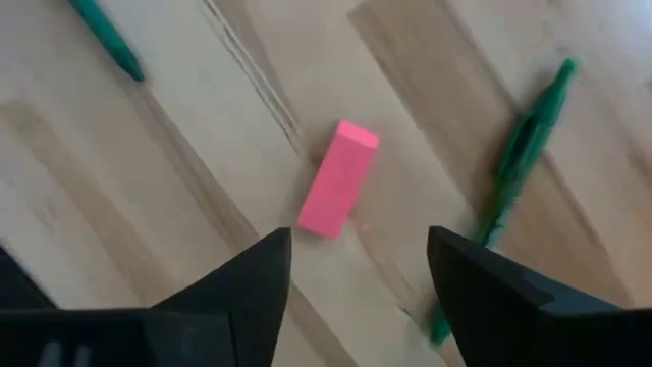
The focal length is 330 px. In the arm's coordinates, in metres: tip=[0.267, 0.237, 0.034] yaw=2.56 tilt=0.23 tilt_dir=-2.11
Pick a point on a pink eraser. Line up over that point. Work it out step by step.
Pink eraser: at (331, 199)
Where the gripper would land: (356, 211)
Gap right in the image ≈ -0.011 m
Gap up in the image ≈ 0.006 m
Image right, in the arm's axes = (cos(yaw), sin(yaw)) = (cos(2.56), sin(2.56)) = (-0.836, 0.549)
Image up, in the arm's axes = (-sin(yaw), cos(yaw)) = (-0.549, -0.836)
Move = gap right × image right + gap up × image up = -0.011 × (-0.836, 0.549) + 0.006 × (-0.549, -0.836) = (0.006, -0.011) m
Goal = tip + move = (0.267, 0.237) + (0.006, -0.011) = (0.273, 0.226) m
Length of the move = √(0.006² + (-0.011)²) = 0.013 m
Lined up before moving (within 0.02 m)? 0.013 < 0.02, so yes
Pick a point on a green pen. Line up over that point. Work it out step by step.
Green pen: at (537, 122)
Where the gripper would land: (356, 211)
Gap right in the image ≈ 0.083 m
Gap up in the image ≈ 0.041 m
Image right, in the arm's axes = (cos(yaw), sin(yaw)) = (cos(2.56), sin(2.56)) = (-0.836, 0.549)
Image up, in the arm's axes = (-sin(yaw), cos(yaw)) = (-0.549, -0.836)
Move = gap right × image right + gap up × image up = 0.083 × (-0.836, 0.549) + 0.041 × (-0.549, -0.836) = (-0.092, 0.011) m
Goal = tip + move = (0.267, 0.237) + (-0.092, 0.011) = (0.175, 0.248) m
Length of the move = √((-0.092)² + 0.011²) = 0.093 m
Lined up before moving (within 0.02 m)? 0.093 ≥ 0.02, so no
